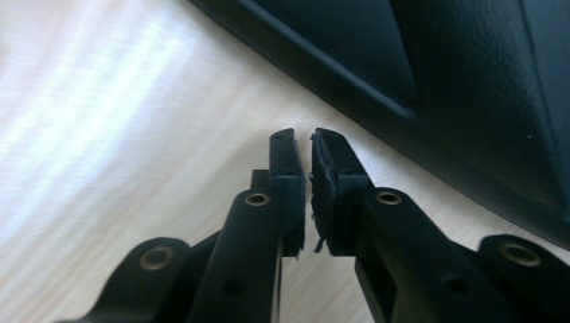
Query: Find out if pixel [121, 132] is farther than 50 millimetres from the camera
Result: yes
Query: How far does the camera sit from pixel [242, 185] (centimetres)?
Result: approximately 11.5 centimetres
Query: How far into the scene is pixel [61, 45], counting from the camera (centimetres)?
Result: approximately 10.7 centimetres
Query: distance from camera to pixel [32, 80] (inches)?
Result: approximately 4.2 inches
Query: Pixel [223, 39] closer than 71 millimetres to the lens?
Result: no
